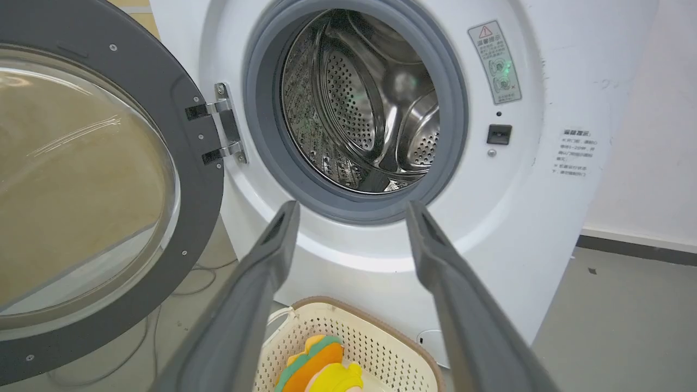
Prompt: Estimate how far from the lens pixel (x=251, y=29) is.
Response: 364 millimeters

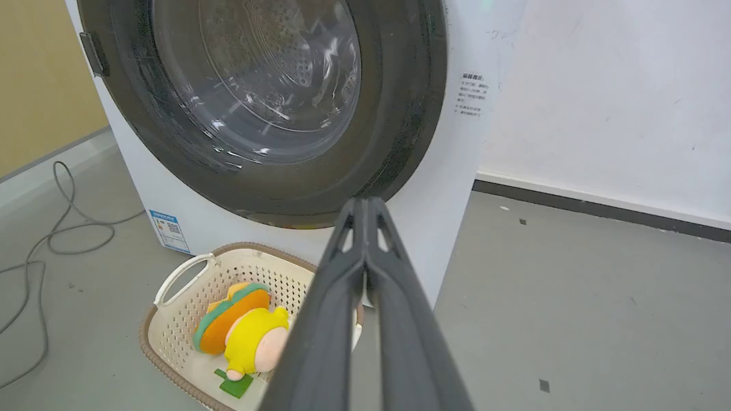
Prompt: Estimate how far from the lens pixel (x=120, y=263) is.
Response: 757 millimeters

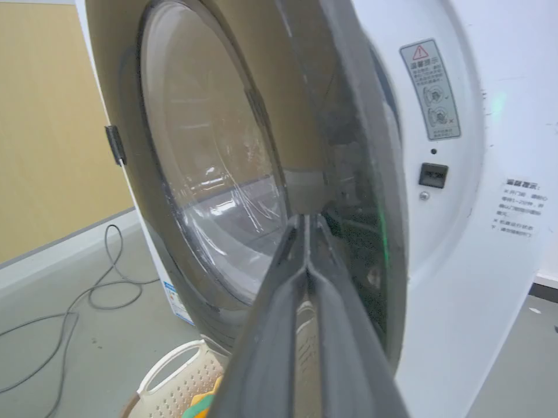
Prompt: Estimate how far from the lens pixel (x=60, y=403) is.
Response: 585 millimeters

